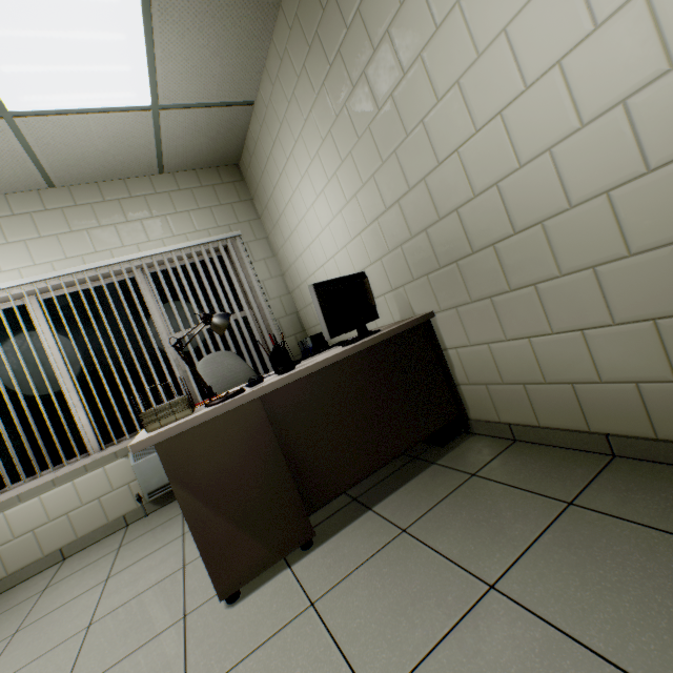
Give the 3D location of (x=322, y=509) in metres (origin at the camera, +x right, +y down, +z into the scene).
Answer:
(-0.09, 1.06, 2.07)

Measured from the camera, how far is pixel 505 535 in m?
1.33

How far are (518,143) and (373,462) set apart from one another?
5.70ft

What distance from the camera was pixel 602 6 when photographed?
1076 mm

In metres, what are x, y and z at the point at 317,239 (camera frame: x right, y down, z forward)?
(-0.18, -0.91, 3.15)

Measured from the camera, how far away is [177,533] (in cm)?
256

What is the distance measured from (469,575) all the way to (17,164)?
14.0ft

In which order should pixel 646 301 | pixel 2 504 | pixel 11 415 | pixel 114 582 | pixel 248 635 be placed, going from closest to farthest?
pixel 646 301, pixel 248 635, pixel 114 582, pixel 2 504, pixel 11 415

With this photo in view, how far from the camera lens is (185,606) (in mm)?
1673

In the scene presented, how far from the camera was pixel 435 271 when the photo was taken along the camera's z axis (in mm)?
2059

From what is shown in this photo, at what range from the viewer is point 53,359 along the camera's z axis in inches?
118

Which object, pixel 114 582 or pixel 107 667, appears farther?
pixel 114 582

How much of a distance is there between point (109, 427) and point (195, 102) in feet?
9.90

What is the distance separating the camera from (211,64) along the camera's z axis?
2.65m

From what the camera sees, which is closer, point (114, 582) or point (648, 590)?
point (648, 590)

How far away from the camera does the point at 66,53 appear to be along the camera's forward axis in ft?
7.11

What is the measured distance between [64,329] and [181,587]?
2772mm

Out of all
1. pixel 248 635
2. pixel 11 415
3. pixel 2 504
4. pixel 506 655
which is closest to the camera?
pixel 506 655

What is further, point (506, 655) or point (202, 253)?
point (202, 253)

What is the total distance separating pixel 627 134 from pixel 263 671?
221cm

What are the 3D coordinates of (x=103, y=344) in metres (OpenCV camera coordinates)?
(-2.20, 0.07, 3.18)

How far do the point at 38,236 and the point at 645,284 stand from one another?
14.7ft

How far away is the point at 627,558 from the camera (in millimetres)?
1052
